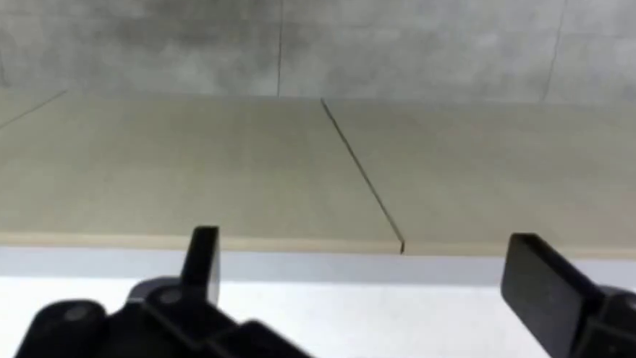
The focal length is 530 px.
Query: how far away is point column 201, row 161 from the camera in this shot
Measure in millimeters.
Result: About 624 mm from the camera.
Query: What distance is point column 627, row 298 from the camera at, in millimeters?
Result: Somewhere near 125 mm.
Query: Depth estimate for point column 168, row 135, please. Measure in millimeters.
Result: 717 mm or so.
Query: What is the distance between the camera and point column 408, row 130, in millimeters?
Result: Approximately 819 mm.
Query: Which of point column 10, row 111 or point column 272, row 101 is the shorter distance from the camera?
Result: Point column 10, row 111 is closer to the camera.
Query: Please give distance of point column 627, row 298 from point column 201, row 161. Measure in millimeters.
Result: My estimate is 543 mm.
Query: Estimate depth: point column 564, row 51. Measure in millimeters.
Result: Close to 1090 mm.
